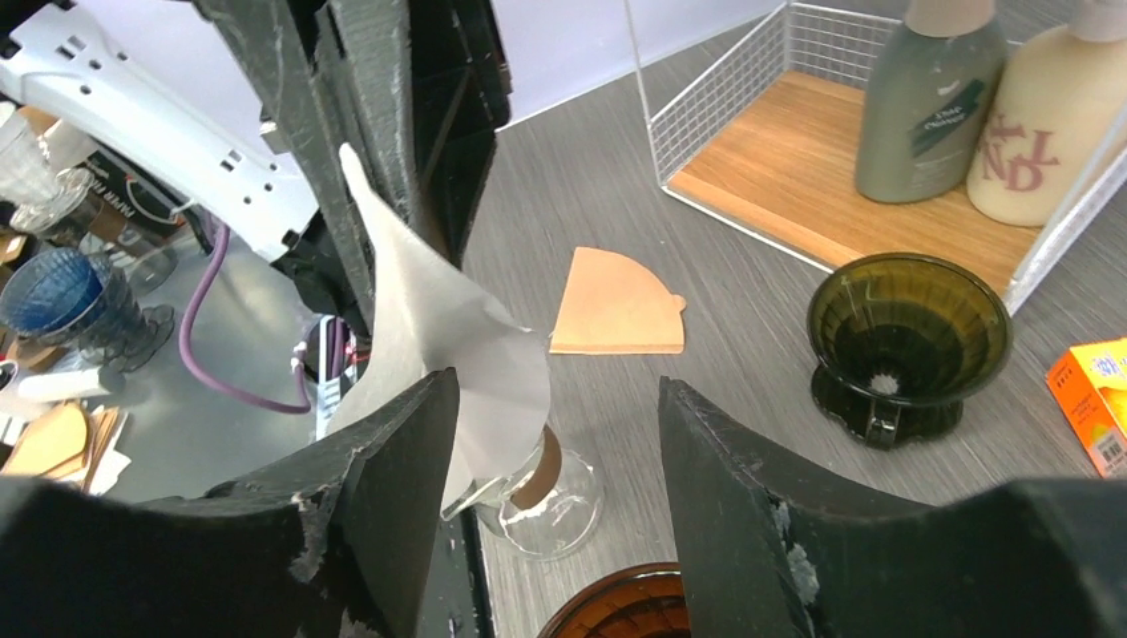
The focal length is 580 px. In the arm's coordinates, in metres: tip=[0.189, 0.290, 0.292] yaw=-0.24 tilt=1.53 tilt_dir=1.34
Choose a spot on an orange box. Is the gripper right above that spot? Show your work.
Orange box: pixel (1090, 371)
Going straight down, the gripper lands at: (554, 385)
Error right in the image ~ 0.251 m
Error up in the image ~ 0.097 m
Image right, in the arm's axes = (cos(yaw), sin(yaw)) = (cos(-0.24), sin(-0.24)) = (0.971, -0.238)
Image up, in the arm's axes = (-sin(yaw), cos(yaw)) = (0.238, 0.971)
Move = error right * image right + error up * image up = 0.251 * (0.971, -0.238) + 0.097 * (0.238, 0.971) = (0.267, 0.034) m
Target = tip + move = (0.189, 0.290) + (0.267, 0.034) = (0.456, 0.324) m
Distance to move = sqrt(0.267**2 + 0.034**2) = 0.269 m
Lined up (within 0.02 m)? 0.269 >= 0.02, so no
